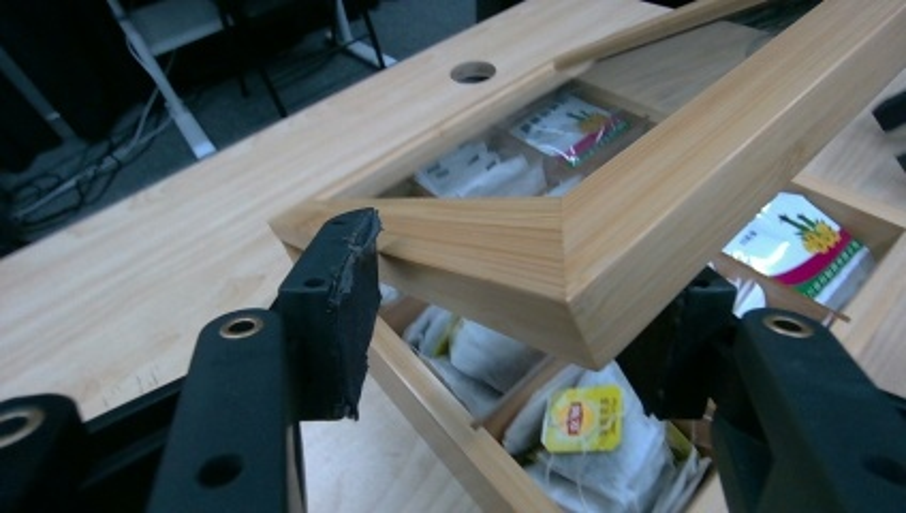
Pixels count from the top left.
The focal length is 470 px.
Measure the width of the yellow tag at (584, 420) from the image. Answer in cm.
3.0 centimetres
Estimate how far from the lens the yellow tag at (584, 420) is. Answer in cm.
18.1 centimetres
